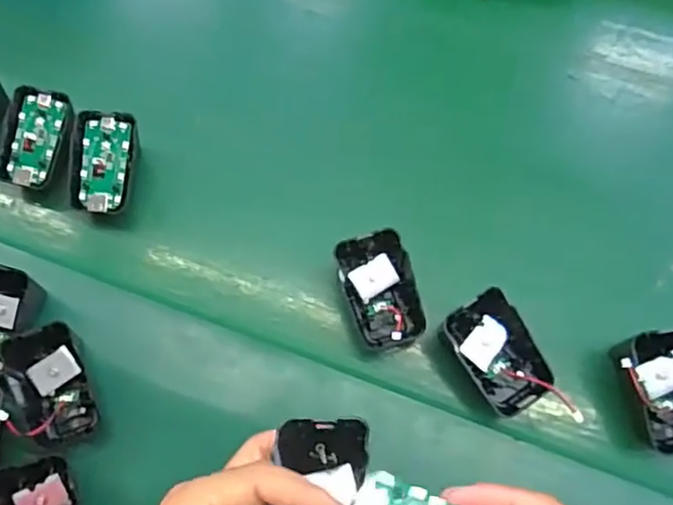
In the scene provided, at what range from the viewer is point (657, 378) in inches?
15.04

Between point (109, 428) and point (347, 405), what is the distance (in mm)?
148

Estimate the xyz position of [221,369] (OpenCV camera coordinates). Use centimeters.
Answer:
(-7.1, 7.2, 37.7)

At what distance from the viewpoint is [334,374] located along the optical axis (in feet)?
1.270

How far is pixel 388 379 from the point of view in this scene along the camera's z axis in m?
0.405

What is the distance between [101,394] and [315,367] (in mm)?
135

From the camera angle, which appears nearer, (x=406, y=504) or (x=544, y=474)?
(x=406, y=504)

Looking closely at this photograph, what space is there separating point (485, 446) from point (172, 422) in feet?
0.608

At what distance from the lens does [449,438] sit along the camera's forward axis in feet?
1.224

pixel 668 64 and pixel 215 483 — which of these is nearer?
pixel 215 483

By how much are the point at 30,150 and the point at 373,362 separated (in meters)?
0.278

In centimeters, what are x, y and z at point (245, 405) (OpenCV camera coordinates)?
(-5.5, 9.1, 36.3)

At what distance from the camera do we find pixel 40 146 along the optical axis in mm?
412

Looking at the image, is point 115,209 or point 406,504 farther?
point 115,209

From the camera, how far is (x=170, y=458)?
1.183 ft

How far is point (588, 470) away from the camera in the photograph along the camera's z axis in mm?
377

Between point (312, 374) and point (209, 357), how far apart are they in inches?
2.56

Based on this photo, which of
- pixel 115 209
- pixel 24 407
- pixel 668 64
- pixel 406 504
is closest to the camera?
pixel 406 504

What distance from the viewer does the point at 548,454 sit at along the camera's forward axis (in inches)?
14.82

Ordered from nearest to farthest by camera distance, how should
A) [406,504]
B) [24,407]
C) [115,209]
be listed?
[406,504] < [24,407] < [115,209]

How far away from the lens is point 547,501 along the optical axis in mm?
252

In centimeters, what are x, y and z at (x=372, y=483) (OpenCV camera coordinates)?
(1.2, 8.3, 22.6)

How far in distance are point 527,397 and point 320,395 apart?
0.121m
